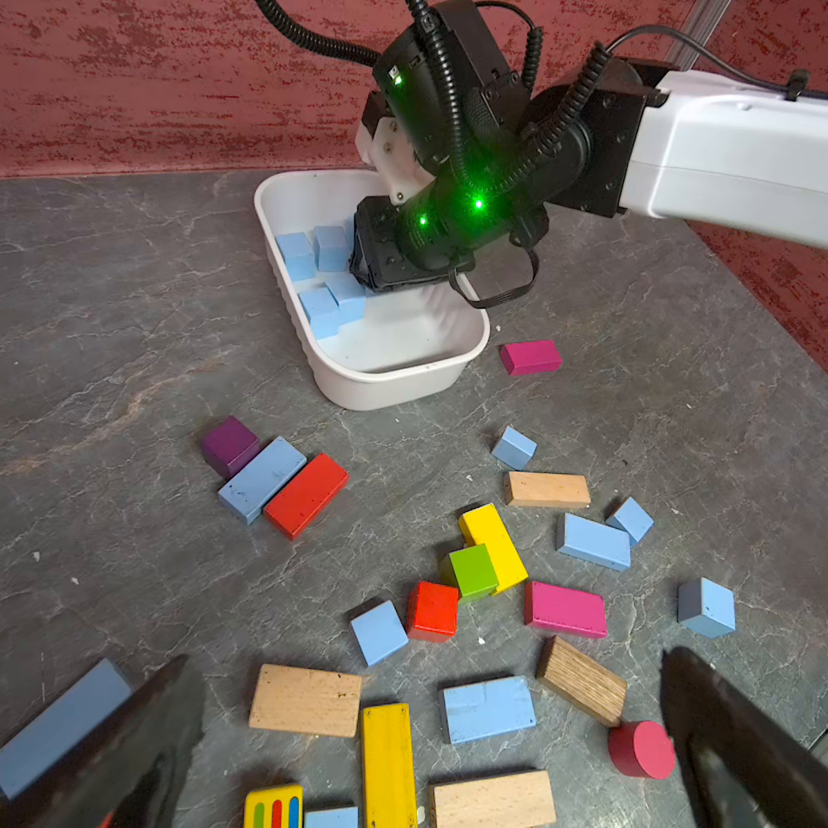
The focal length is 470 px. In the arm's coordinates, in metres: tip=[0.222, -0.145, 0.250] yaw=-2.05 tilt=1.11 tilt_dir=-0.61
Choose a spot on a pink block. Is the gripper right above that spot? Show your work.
Pink block: pixel (564, 610)
Going straight down, the gripper lands at: (337, 734)
Gap right in the image ≈ 0.162 m
Gap up in the image ≈ 0.075 m
Image right, in the arm's axes = (cos(yaw), sin(yaw)) = (cos(-2.05), sin(-2.05)) = (-0.461, -0.887)
Image up, in the arm's axes = (-sin(yaw), cos(yaw)) = (0.887, -0.461)
Move = gap right * image right + gap up * image up = 0.162 * (-0.461, -0.887) + 0.075 * (0.887, -0.461) = (-0.008, -0.178) m
Target = tip + move = (0.222, -0.145) + (-0.008, -0.178) = (0.214, -0.323) m
Length of the move = sqrt((-0.008)^2 + (-0.178)^2) = 0.178 m
Lined up (within 0.02 m)? 0.178 >= 0.02, so no
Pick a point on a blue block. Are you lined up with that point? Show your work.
Blue block: pixel (255, 484)
Going straight down, the gripper lands at: (337, 734)
Gap right in the image ≈ -0.074 m
Gap up in the image ≈ 0.143 m
Image right, in the arm's axes = (cos(yaw), sin(yaw)) = (cos(-2.05), sin(-2.05)) = (-0.461, -0.887)
Image up, in the arm's axes = (-sin(yaw), cos(yaw)) = (0.887, -0.461)
Move = gap right * image right + gap up * image up = -0.074 * (-0.461, -0.887) + 0.143 * (0.887, -0.461) = (0.161, 0.000) m
Target = tip + move = (0.222, -0.145) + (0.161, 0.000) = (0.383, -0.145) m
Length of the move = sqrt(0.161^2 + 0.000^2) = 0.161 m
Lined up (within 0.02 m)? 0.161 >= 0.02, so no
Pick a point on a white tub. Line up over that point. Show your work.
White tub: pixel (403, 349)
Going straight down, the gripper lands at: (337, 734)
Gap right in the image ≈ 0.032 m
Gap up in the image ≈ 0.301 m
Image right, in the arm's axes = (cos(yaw), sin(yaw)) = (cos(-2.05), sin(-2.05)) = (-0.461, -0.887)
Image up, in the arm's axes = (-sin(yaw), cos(yaw)) = (0.887, -0.461)
Move = gap right * image right + gap up * image up = 0.032 * (-0.461, -0.887) + 0.301 * (0.887, -0.461) = (0.252, -0.167) m
Target = tip + move = (0.222, -0.145) + (0.252, -0.167) = (0.474, -0.312) m
Length of the move = sqrt(0.252^2 + (-0.167)^2) = 0.302 m
Lined up before the move (within 0.02 m)? 0.302 >= 0.02, so no
